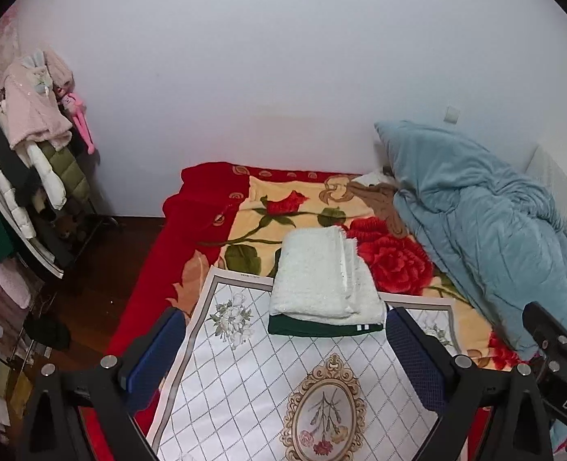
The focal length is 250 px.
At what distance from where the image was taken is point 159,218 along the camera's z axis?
1.652 meters

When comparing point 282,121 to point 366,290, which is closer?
point 366,290

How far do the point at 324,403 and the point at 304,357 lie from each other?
144mm

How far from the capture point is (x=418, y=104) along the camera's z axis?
3.166 ft

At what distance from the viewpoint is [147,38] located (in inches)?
31.56

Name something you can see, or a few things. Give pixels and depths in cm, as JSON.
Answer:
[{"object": "folded white fuzzy garment", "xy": [323, 277], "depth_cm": 70.3}, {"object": "dark wooden floor", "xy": [95, 277], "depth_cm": 131.9}, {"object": "white patterned mat", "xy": [283, 387], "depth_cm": 55.2}, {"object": "crumpled light blue quilt", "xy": [486, 237], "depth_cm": 64.8}]

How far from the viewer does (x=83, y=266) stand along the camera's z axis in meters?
1.366

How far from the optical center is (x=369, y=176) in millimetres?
1208

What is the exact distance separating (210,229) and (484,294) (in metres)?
1.066

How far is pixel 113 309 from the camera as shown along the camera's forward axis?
46.51 inches

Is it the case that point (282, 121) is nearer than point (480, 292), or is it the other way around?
point (480, 292)

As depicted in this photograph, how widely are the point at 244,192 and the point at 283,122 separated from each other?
1.262ft

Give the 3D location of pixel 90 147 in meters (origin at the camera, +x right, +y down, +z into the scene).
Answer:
(-1.245, -0.533, 1.189)

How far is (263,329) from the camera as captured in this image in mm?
684

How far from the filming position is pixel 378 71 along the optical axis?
2.930 feet

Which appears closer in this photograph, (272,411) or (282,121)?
(272,411)

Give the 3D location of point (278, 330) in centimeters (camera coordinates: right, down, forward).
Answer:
(-1.5, 27.4, 65.0)

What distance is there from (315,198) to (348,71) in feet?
2.026
